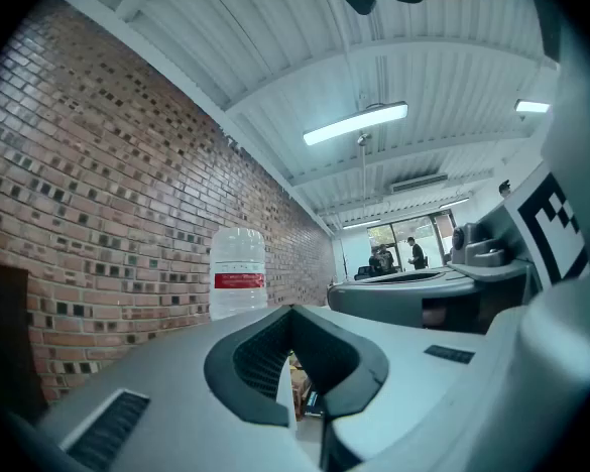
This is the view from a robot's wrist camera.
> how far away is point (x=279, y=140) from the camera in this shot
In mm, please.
1873 mm.
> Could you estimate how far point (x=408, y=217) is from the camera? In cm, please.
430.2 cm.
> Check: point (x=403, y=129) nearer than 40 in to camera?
No.
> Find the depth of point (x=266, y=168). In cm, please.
183.5 cm.
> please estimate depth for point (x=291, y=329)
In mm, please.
101 mm.
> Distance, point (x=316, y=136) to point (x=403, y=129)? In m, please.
1.525 m.
